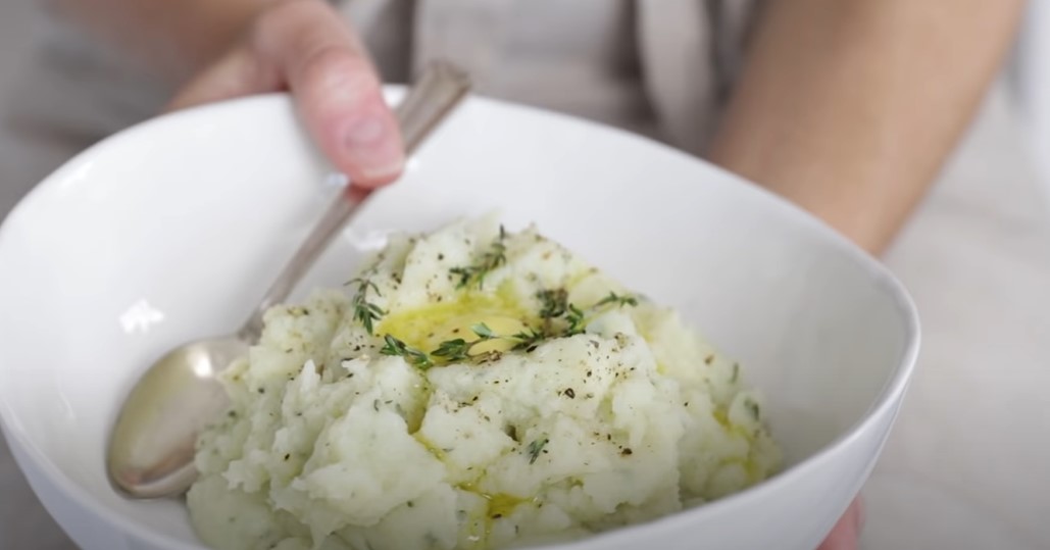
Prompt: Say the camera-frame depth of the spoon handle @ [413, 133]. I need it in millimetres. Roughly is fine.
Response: 582 mm

